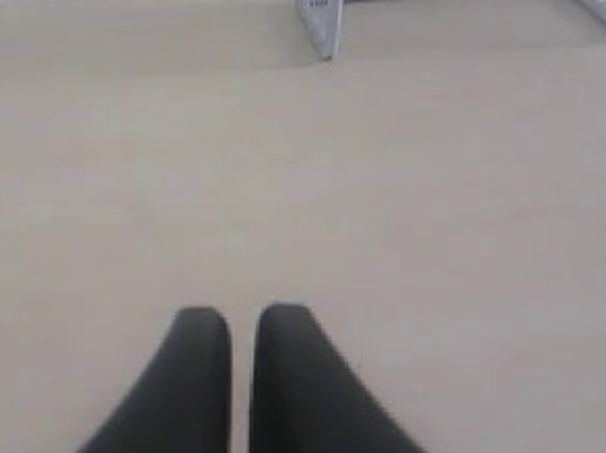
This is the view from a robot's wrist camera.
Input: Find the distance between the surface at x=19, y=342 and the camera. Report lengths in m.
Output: 0.408 m
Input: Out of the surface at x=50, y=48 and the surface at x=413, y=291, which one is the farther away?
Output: The surface at x=50, y=48
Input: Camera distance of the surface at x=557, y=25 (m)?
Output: 0.660 m
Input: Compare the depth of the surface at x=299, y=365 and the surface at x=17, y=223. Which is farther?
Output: The surface at x=17, y=223
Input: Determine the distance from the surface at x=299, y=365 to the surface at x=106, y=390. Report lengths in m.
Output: 0.300 m
